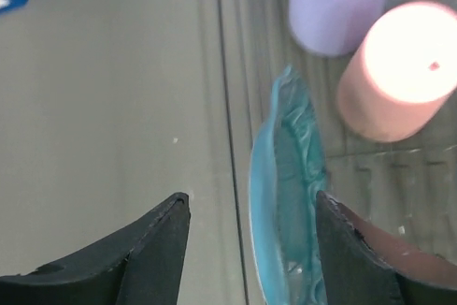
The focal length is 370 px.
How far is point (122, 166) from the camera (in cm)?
41.4
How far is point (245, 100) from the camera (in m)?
0.39
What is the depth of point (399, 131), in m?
0.28
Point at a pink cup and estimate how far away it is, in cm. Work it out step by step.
Position in the image: (415, 55)
Opposite edges: (364, 39), (443, 102)
Apparent span = √((443 - 364)² + (102 - 39)²) = 101 px
Real span ≈ 5.9 cm
Distance from the camera = focal length · real span / apparent span = 370 · 5.9 / 101 = 21.6 cm
